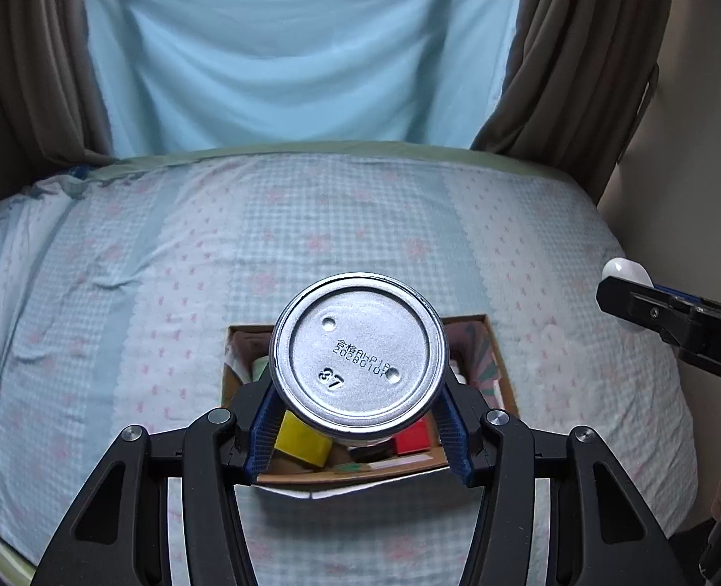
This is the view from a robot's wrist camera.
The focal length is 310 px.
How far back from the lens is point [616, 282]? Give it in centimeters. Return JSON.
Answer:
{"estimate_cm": 12.8}
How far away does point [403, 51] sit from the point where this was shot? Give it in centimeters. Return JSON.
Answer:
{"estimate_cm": 65.2}
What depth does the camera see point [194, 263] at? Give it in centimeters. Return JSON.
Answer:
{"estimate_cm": 47.5}
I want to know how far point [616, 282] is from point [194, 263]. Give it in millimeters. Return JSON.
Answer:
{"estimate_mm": 548}
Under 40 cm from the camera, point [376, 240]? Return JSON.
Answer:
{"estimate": false}
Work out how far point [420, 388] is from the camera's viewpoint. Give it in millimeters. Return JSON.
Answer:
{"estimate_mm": 87}
